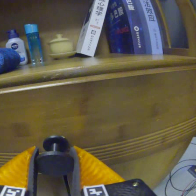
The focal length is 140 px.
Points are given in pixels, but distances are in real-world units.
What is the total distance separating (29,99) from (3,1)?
0.55 meters

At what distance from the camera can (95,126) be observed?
6.10 inches

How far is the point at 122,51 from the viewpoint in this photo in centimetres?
39.3

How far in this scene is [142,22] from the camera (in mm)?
298

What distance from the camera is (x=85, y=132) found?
15.4 centimetres

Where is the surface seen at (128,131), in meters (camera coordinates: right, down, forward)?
(0.039, 0.047, 0.170)

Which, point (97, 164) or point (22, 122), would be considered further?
point (22, 122)

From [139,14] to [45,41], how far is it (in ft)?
1.09

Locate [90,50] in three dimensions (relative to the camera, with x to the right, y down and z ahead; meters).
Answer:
(-0.012, -0.131, 0.330)

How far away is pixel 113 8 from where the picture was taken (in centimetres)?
33.7

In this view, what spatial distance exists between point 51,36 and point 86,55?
19.7cm

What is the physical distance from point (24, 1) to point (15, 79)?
0.48 meters

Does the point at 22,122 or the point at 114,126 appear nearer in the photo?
the point at 22,122

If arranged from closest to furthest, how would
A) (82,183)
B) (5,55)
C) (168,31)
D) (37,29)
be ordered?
(82,183) < (5,55) < (168,31) < (37,29)

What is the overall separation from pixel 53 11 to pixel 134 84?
464 mm

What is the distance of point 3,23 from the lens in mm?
374

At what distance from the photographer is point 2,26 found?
1.232 ft

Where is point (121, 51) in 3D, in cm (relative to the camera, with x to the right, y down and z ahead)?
(7.6, -15.2, 39.5)

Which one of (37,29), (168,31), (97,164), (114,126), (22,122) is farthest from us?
(37,29)

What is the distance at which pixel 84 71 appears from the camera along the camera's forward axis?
156 millimetres

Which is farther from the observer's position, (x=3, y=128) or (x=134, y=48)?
(x=134, y=48)

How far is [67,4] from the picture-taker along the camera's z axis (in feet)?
1.35

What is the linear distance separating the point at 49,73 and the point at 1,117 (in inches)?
3.09
